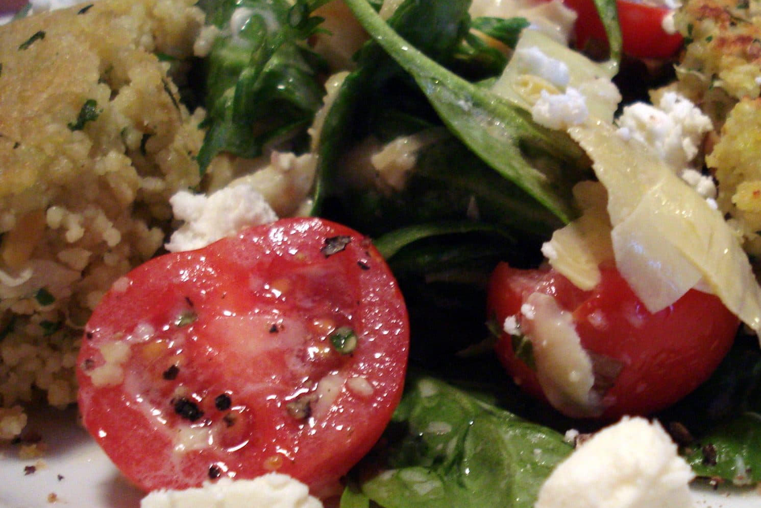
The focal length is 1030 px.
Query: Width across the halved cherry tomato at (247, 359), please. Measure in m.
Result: The halved cherry tomato at (247, 359): about 0.033 m.
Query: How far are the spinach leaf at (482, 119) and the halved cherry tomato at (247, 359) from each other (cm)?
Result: My estimate is 3.7 cm.
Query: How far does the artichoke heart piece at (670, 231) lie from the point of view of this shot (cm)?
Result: About 10.3 cm from the camera.
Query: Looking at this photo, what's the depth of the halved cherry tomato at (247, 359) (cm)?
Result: I'd estimate 10.1 cm.
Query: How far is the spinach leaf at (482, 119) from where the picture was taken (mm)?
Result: Maybe 114 mm.
